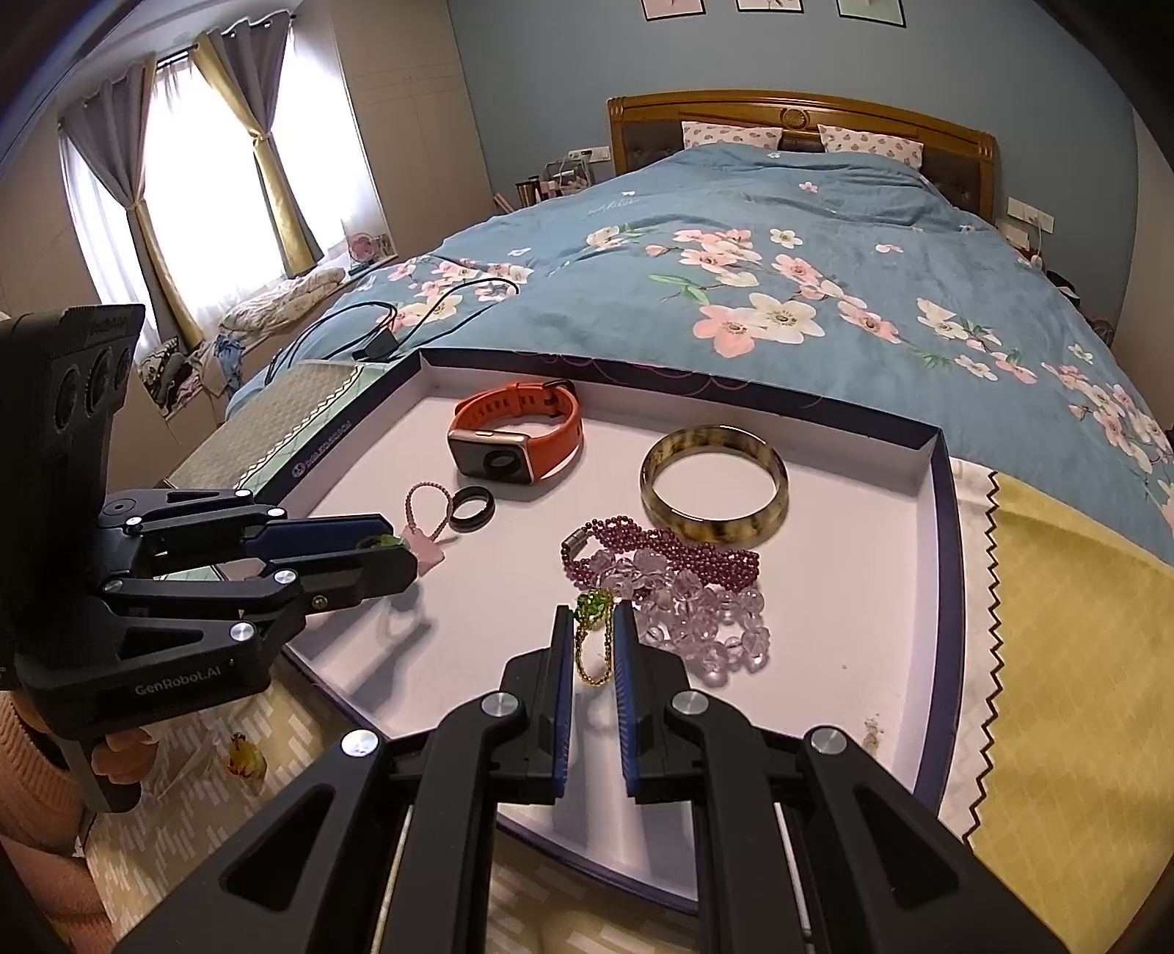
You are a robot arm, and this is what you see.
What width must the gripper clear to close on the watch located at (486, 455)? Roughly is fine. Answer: 62mm
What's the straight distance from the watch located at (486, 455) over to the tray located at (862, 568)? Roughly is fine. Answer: 163mm
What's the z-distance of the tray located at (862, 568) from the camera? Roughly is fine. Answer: 146mm
